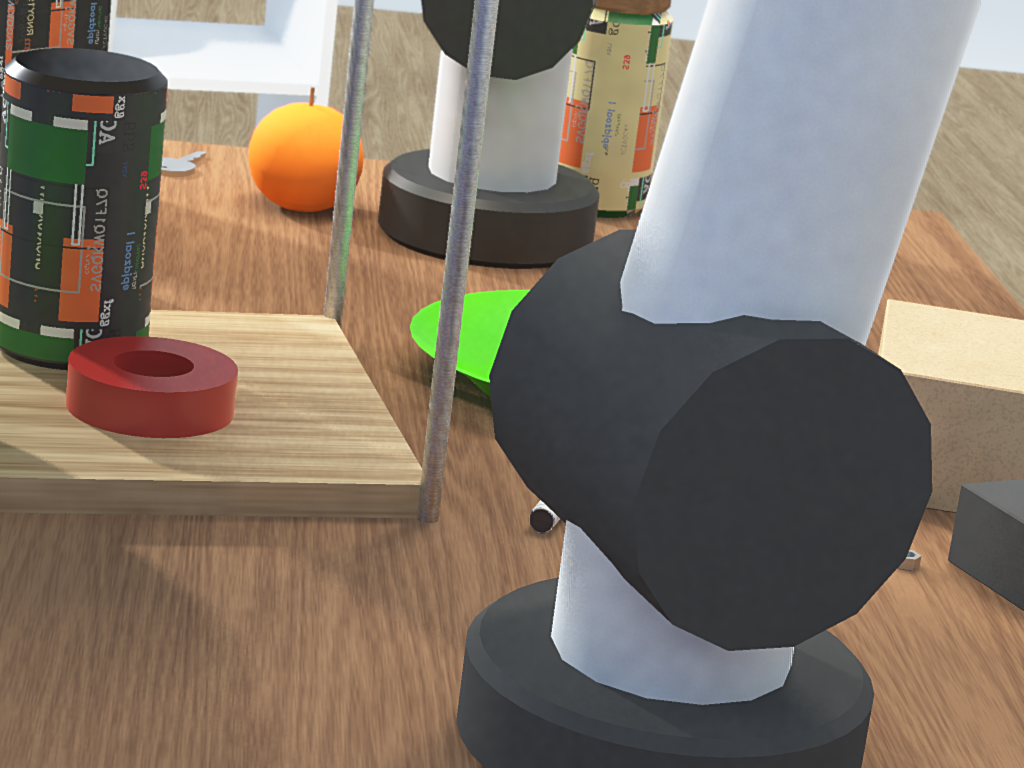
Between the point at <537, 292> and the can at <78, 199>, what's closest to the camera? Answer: the point at <537, 292>
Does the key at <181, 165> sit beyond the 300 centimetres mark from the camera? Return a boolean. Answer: false
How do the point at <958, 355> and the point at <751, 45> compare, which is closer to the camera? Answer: the point at <751, 45>
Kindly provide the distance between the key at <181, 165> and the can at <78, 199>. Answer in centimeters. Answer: 40.0 centimetres
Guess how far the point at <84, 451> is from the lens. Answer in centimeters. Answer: 101.8 centimetres
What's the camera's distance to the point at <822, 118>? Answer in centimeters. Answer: 76.8 centimetres
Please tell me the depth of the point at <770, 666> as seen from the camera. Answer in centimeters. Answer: 82.9 centimetres
